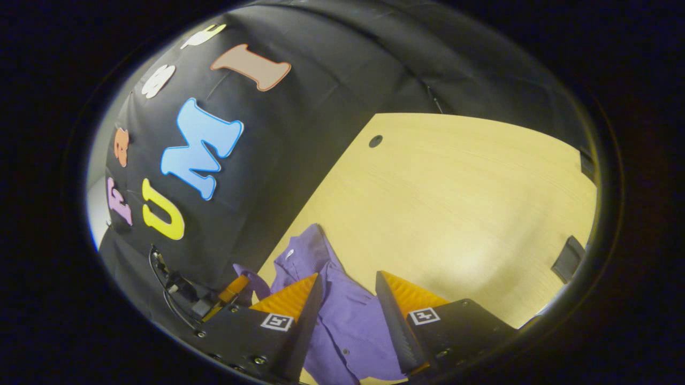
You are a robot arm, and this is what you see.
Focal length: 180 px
[request] does the camera sit more than 0.7m from the point at [321, 258]
Reply YES or NO.
[reply] NO
[request] I want to know how far the point at [264, 252] is from the point at [221, 104]. I need it in metres.
[reply] around 0.742m
[request] Is the distance from the camera to the point at [221, 104] smaller than the distance from the camera to the point at [202, 222]? Reply YES or NO.
[reply] YES
[request] Estimate how far the point at [202, 222] lies from the point at [232, 138] in the physical scene. I need it in metres.
[reply] around 0.428m
